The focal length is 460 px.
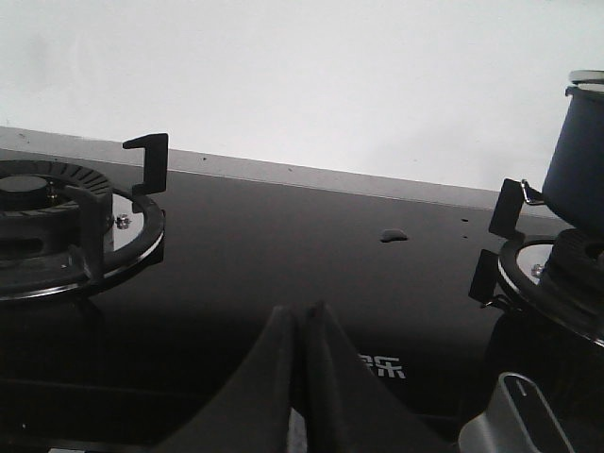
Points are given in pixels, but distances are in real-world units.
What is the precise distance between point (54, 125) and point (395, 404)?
567mm

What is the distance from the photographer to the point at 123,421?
0.192 m

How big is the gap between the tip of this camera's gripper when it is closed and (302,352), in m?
0.011

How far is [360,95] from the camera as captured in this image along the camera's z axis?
543 mm

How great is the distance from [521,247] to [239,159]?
0.322 m

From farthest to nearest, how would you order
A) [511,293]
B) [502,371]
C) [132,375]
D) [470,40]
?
[470,40], [511,293], [502,371], [132,375]

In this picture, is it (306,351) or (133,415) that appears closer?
(306,351)

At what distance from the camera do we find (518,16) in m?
0.523

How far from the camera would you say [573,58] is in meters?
0.541

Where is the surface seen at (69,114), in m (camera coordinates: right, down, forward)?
(-0.265, -0.106, 0.534)

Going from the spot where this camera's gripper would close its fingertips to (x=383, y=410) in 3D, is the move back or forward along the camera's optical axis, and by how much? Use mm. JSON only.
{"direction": "back", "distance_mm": 45}

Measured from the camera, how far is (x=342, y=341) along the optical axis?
9.4 cm

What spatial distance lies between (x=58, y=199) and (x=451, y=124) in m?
0.431

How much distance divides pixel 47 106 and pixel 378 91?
1.237 feet

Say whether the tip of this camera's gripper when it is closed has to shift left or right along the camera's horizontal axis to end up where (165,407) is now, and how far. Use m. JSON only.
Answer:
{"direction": "left", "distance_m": 0.058}

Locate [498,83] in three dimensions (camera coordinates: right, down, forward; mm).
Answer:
(228, -145, 545)

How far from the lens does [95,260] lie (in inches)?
10.15

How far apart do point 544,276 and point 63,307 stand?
31.8cm

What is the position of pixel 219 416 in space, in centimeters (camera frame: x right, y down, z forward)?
(-1.2, 3.0, 6.8)

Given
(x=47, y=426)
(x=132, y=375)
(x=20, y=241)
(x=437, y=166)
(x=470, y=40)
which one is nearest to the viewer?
(x=47, y=426)

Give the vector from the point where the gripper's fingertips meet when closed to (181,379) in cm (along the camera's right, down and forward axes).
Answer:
(-5.5, 4.7, 10.0)

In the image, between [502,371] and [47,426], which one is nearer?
[47,426]

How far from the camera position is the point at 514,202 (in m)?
0.387

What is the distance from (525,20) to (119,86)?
1.508 ft

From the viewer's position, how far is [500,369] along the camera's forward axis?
252mm

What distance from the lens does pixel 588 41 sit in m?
0.536

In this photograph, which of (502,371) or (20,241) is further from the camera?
(20,241)
